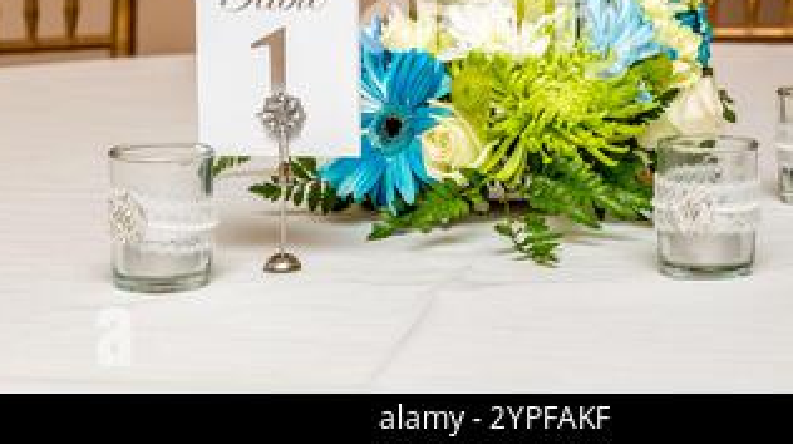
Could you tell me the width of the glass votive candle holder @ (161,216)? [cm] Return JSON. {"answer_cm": 6}
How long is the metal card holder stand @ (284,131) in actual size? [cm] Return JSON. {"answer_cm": 15}
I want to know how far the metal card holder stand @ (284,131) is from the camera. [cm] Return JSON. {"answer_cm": 182}
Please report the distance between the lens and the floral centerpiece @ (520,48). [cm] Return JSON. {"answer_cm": 190}
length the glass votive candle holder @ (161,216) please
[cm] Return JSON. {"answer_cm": 9}
